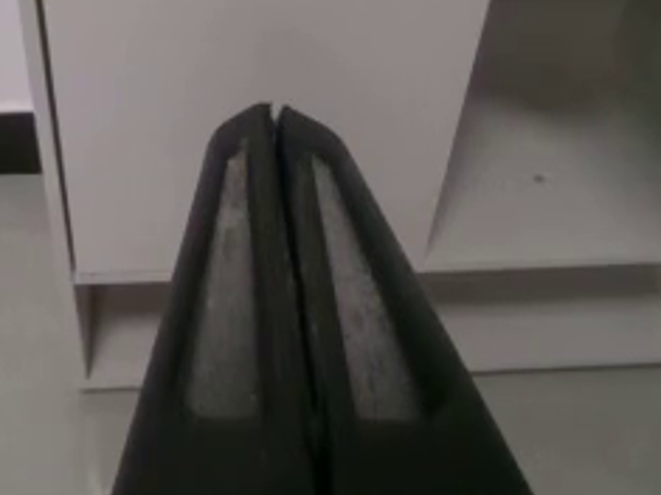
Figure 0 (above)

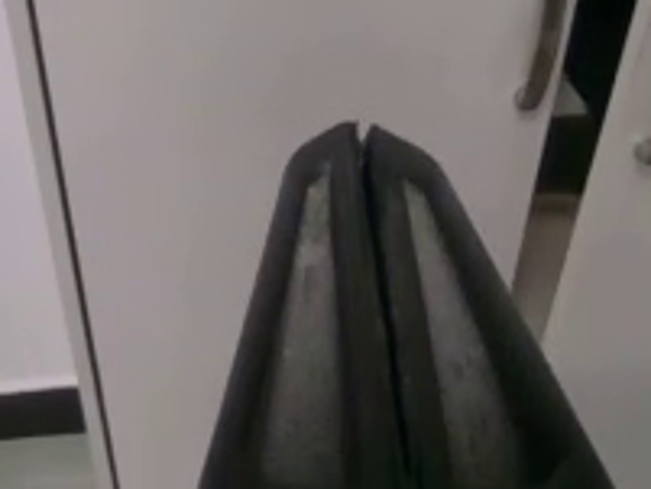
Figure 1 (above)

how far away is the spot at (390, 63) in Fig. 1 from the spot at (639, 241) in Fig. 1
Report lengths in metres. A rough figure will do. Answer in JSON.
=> {"result_m": 0.23}
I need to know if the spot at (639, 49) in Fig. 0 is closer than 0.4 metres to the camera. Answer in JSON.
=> {"result": false}
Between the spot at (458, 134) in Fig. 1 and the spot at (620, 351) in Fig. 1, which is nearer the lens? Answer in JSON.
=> {"result": "spot at (458, 134) in Fig. 1"}
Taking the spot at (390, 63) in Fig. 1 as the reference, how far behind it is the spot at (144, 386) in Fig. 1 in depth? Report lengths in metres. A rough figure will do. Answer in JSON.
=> {"result_m": 0.15}
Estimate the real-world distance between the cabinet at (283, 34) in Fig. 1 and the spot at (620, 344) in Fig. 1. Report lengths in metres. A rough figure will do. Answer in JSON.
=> {"result_m": 0.36}
